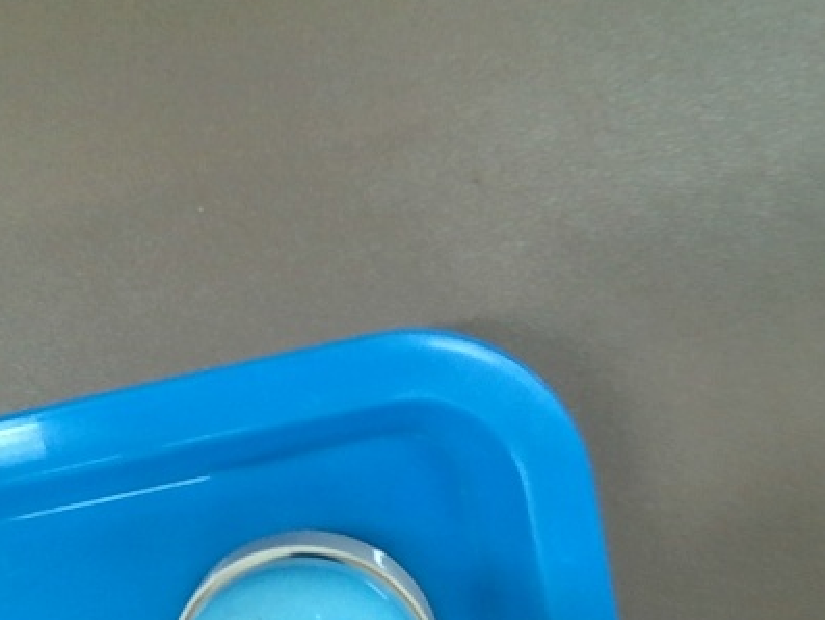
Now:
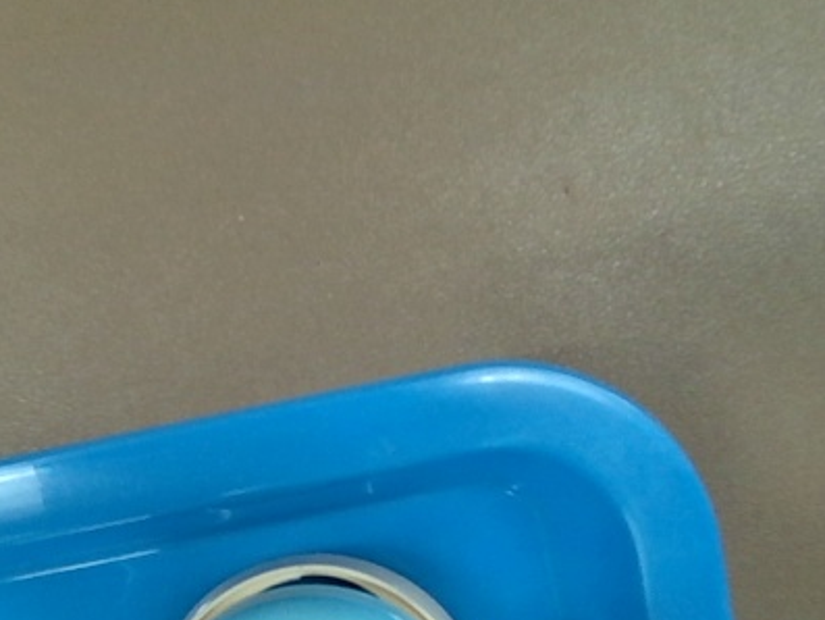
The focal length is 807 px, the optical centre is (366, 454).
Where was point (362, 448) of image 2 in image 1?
[295, 402]
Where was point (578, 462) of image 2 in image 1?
[471, 411]
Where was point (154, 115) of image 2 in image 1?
[125, 122]
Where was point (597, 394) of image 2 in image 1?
[485, 355]
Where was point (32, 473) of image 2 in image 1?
[31, 426]
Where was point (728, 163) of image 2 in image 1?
[614, 156]
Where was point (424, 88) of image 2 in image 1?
[354, 95]
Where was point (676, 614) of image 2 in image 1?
[553, 534]
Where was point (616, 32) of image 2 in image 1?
[516, 44]
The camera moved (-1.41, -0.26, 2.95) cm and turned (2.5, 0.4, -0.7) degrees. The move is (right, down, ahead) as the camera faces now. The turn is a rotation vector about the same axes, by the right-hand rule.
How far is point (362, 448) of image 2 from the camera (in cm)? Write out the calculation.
Same point in image 1: (295, 402)
Lens distortion: small
With the camera's turn undone = (295, 402) rotated by (-2.5, -0.4, 0.7) degrees = (290, 436)
Disparity in x = 290 - 362 = -72 px
Pixels from centre = 290 - 366 = -76 px
Depth = (focal length × move right - pixels from centre × move ahead) / disparity = (807 × (-1.41) - (-76) × 2.95) / (-72) = (-1137.87 - (-224.2)) / (-72) = -913.67 / (-72) = 12.7 cm
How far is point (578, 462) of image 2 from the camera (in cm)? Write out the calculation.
Same point in image 1: (471, 411)
Lens distortion: small
With the camera's turn undone = (471, 411) rotated by (-2.5, -0.4, 0.7) degrees = (465, 448)
Disparity in x = 465 - 578 = -113 px
Pixels from centre = 465 - 366 = 99 px
Depth = (focal length × move right - pixels from centre × move ahead) / disparity = (807 × (-1.41) - 99 × 2.95) / (-113) = (-1137.87 - 292.05) / (-113) = -1429.92 / (-113) = 12.7 cm
